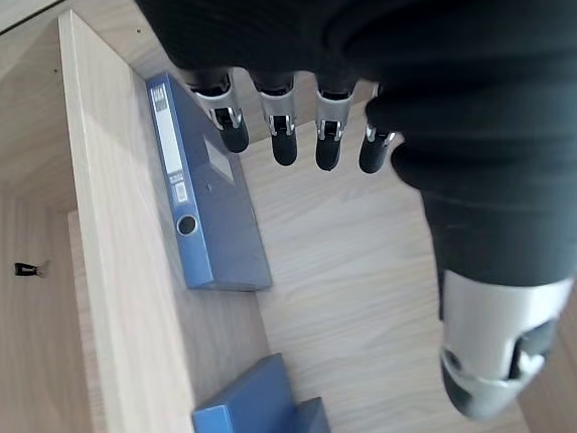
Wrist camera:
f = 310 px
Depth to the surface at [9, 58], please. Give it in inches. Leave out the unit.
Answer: 14.7
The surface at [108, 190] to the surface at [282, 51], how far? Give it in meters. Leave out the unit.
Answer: 0.278
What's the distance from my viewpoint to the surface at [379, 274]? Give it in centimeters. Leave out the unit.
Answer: 54.4
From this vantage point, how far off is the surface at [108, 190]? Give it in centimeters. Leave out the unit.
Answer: 30.0
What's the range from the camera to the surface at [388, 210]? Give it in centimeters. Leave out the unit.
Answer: 56.7
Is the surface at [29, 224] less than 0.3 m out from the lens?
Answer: No.
